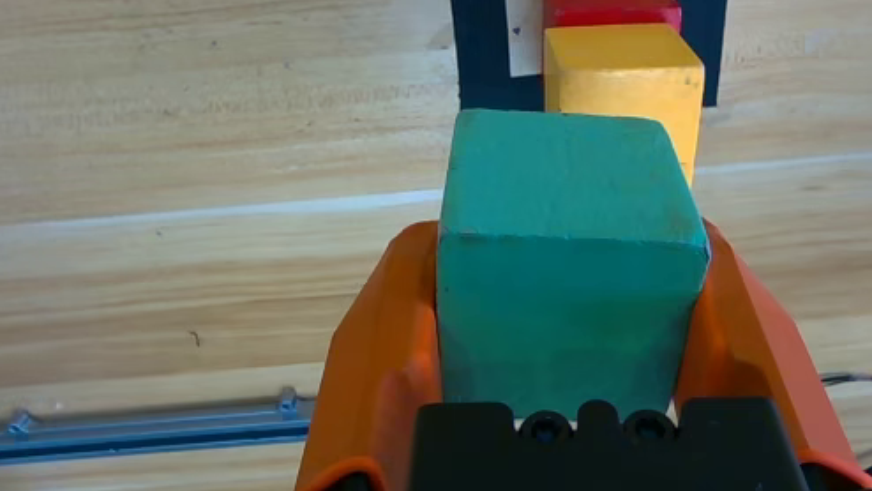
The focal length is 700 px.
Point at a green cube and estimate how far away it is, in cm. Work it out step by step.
Location: (565, 260)
Endpoints: (436, 259), (706, 273)
Span in the image = √((706 − 436)² + (273 − 259)²) = 270 px
Real span ≈ 4.1 cm
Depth = focal length × real span / span in the image = 700 × 4.1 / 270 = 10.6 cm
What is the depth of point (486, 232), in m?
0.103
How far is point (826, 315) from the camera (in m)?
0.339
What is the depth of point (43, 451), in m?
0.342
